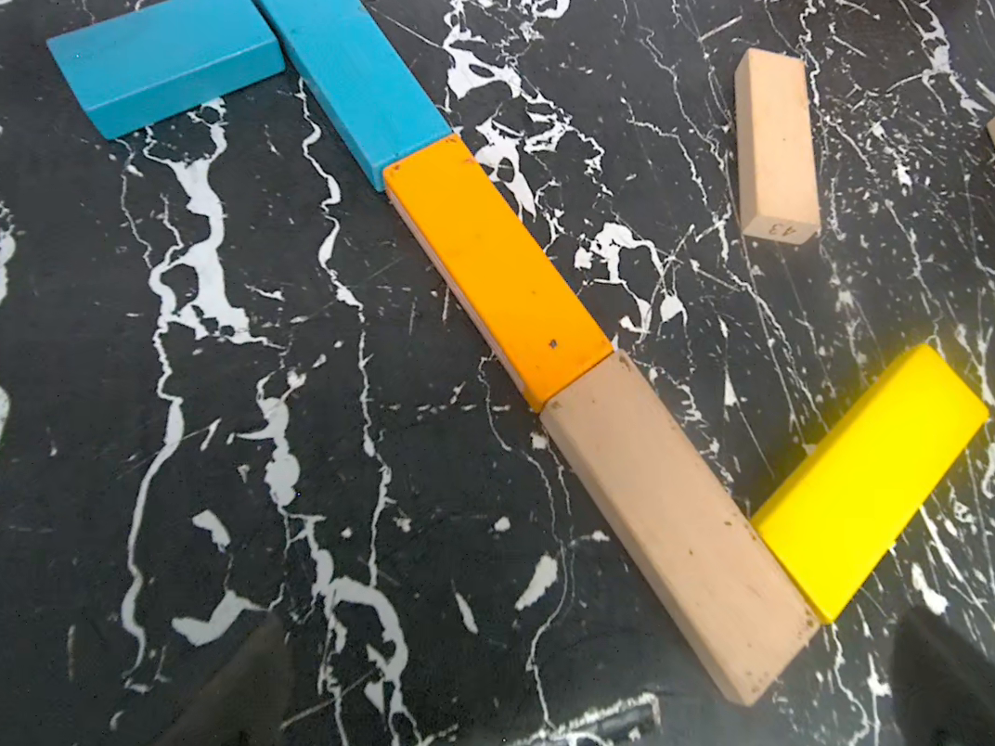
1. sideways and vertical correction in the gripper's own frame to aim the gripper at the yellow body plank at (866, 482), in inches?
right: 3.2in, down: 1.7in
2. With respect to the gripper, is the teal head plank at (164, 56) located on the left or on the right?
left
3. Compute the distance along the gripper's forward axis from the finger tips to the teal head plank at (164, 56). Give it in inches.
5.8in
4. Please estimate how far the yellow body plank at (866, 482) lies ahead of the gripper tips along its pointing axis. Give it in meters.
0.079m
